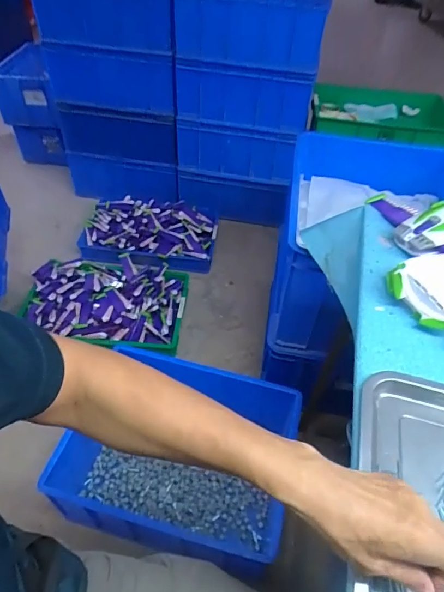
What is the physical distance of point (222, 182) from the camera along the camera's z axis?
5.792ft

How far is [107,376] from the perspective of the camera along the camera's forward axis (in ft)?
1.191

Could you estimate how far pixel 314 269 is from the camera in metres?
0.878

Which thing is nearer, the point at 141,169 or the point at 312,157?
the point at 312,157

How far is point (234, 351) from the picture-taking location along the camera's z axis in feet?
4.605

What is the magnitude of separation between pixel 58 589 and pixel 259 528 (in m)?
0.741

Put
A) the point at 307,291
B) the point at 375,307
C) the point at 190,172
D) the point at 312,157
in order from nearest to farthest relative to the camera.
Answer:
the point at 375,307 < the point at 307,291 < the point at 312,157 < the point at 190,172

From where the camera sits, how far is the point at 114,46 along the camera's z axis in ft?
4.626

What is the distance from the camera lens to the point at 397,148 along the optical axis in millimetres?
1222

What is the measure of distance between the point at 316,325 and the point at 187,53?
113.0cm

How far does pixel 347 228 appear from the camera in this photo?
77.8cm

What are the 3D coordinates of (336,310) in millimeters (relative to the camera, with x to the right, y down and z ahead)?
(265, 33, 964)

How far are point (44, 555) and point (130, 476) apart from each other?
705mm

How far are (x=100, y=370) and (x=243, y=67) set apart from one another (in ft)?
4.770

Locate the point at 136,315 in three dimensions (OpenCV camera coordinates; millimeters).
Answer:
(-280, 63, 1364)

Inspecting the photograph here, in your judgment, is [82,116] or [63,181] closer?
[82,116]

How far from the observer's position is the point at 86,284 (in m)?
1.395

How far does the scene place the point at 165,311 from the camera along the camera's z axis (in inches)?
54.51

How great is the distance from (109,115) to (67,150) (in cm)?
32.9

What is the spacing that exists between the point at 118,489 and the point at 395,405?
84.1 centimetres

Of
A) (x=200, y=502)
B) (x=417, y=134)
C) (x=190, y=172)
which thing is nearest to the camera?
(x=200, y=502)

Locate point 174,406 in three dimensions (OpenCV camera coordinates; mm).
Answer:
(-42, 98, 366)
